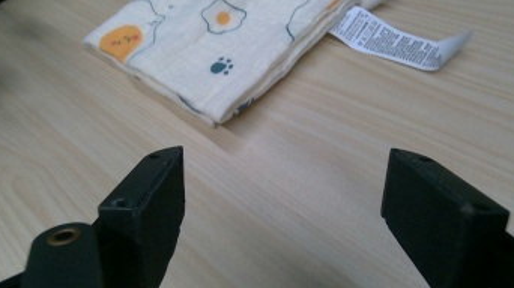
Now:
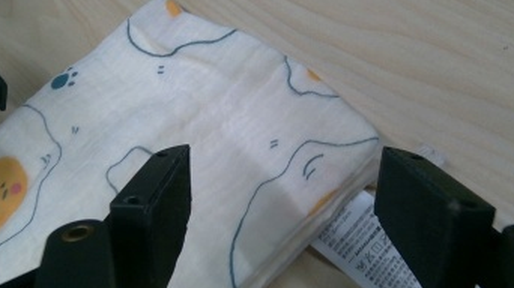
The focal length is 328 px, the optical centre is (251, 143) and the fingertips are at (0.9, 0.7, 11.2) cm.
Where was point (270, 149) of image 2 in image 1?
out of view
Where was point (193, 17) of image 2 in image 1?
out of view
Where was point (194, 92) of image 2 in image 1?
out of view
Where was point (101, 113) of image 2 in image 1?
out of view
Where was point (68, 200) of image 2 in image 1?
[173, 34]
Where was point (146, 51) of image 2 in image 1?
out of view
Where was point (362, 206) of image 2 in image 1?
[355, 12]
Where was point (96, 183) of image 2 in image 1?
[192, 24]
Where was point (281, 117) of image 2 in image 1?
out of view
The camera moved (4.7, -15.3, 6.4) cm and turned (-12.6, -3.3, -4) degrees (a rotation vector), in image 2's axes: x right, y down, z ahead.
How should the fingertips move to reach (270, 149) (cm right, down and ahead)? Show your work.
Match in image 1: out of view, so can't triangulate
Depth ≈ 13.4 cm
Right of the camera = (x - centre x) × depth / focal length = (270 - 251) × 13.4 / 328 = 0.8 cm
Down from the camera = (y - centre y) × depth / focal length = (149 - 143) × 13.4 / 328 = 0.2 cm
From the fingertips = (right, down, depth) - fingertips = (0.8, 0.2, 13.4) - (0.9, 0.7, 11.2) = (-0.1, -0.5, 2.2) cm
Is that point where the fingertips would close? no
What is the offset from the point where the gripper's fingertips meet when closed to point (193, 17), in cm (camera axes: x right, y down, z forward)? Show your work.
Match in image 1: out of view, so can't triangulate
Depth ≈ 15.6 cm
Right of the camera = (x - centre x) × depth / focal length = (193 - 251) × 15.6 / 328 = -2.8 cm
Down from the camera = (y - centre y) × depth / focal length = (17 - 143) × 15.6 / 328 = -6.0 cm
From the fingertips = (right, down, depth) - fingertips = (-2.8, -6.0, 15.6) - (0.9, 0.7, 11.2) = (-3.7, -6.7, 4.4) cm
Is that point where the fingertips would close? no
